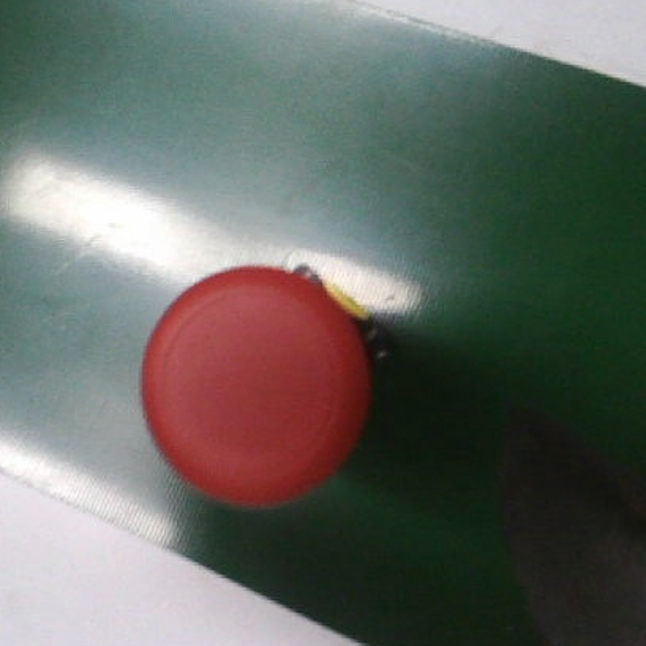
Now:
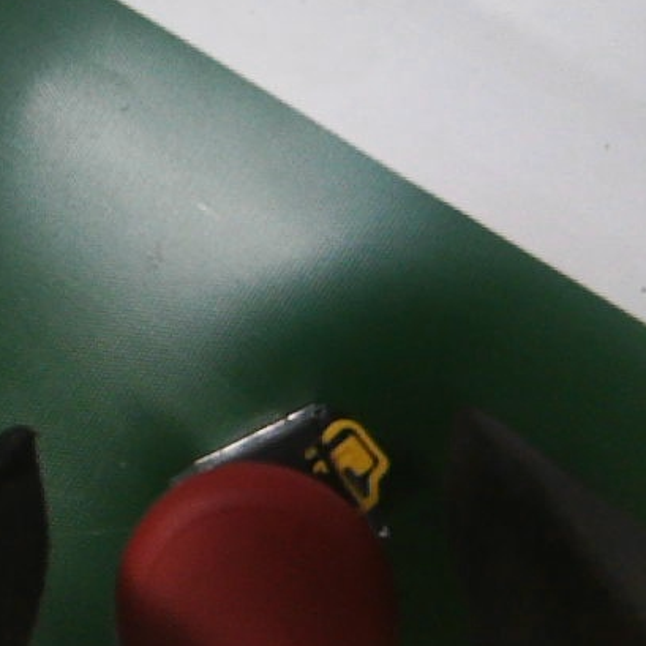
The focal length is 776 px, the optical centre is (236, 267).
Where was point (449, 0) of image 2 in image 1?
out of view
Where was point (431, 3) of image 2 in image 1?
out of view
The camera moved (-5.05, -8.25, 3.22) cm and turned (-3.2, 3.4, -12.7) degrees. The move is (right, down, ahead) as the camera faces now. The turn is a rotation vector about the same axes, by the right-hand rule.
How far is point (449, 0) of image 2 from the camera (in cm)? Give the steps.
Match in image 1: out of view, so can't triangulate
Depth ≈ 25.0 cm
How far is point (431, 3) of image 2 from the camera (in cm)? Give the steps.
Match in image 1: out of view, so can't triangulate
Depth ≈ 25.0 cm
